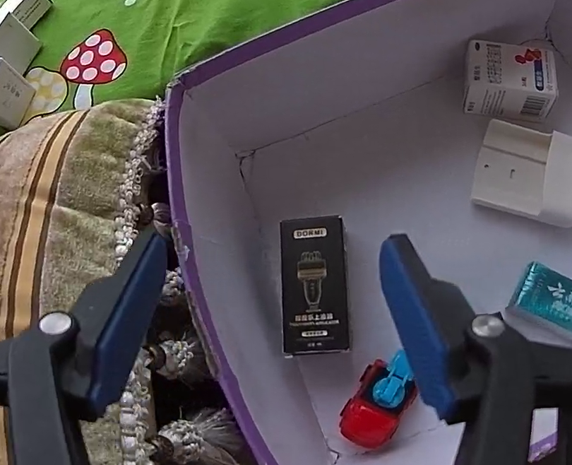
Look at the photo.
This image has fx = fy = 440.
The camera is separated from the point at (x=73, y=163) by seven inches.
From the viewpoint of this photo, the point at (x=441, y=361) is three inches away.
Between the point at (x=73, y=163) and the point at (x=218, y=92), the distance is four inches.
Along the camera's viewing axis, the point at (x=1, y=29) is ten inches out.
The distance from the point at (x=1, y=29) to the point at (x=70, y=262) is nine inches.
From the viewpoint of this photo, the point at (x=70, y=262) is six inches away.
In this image, the depth of the point at (x=192, y=236) is roughly eight inches.
The difference in camera distance, the point at (x=218, y=92) minus the point at (x=87, y=341), is seven inches.
